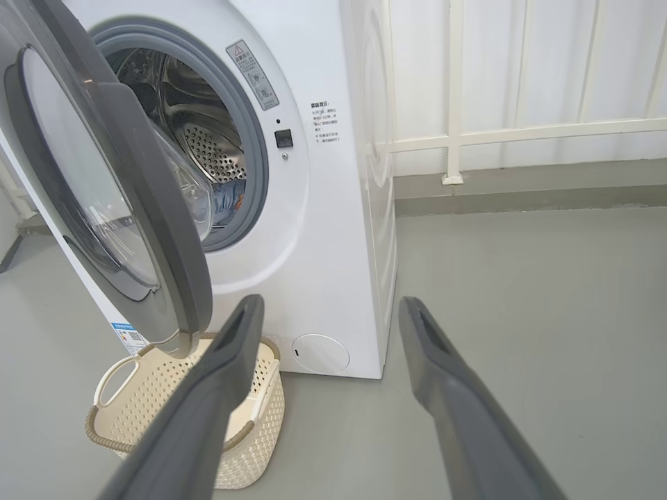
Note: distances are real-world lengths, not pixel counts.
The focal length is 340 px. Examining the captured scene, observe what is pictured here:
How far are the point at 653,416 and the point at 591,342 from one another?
0.149 metres

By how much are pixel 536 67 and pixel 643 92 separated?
11.82 inches

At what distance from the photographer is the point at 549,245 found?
2.921ft

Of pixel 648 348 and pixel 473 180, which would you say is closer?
pixel 648 348

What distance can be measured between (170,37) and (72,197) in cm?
30.4

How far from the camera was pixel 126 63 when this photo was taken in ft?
1.454

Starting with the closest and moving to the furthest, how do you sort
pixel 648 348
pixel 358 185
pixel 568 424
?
pixel 358 185 → pixel 568 424 → pixel 648 348

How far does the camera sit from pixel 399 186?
3.683 feet

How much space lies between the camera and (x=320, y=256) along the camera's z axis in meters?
0.471

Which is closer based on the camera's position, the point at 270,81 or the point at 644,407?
the point at 270,81

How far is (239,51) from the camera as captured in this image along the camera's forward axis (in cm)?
37.1

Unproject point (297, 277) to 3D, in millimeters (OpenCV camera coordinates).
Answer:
(-54, 40, 500)

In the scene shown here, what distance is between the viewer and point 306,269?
489 millimetres

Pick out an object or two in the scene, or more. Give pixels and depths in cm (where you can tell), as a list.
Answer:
- blue-grey gasket [257,173]: 44.5 cm
- blue label [130,337]
- white railing [453,90]: 96.6 cm
- round hatch [322,353]: 57.1 cm
- steel drum [203,139]: 73.9 cm
- clothes [226,196]: 59.1 cm

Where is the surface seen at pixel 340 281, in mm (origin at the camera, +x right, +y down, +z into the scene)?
(10, 45, 486)

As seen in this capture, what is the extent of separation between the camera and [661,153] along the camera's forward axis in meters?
1.057

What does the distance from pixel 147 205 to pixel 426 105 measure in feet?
3.187

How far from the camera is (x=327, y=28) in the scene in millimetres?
332
